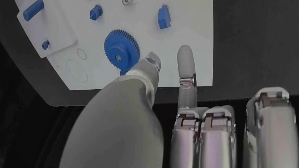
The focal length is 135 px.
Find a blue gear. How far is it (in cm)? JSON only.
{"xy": [122, 47], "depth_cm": 18.5}
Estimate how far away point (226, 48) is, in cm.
17.9
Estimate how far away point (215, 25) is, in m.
0.161
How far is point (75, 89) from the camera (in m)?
0.309
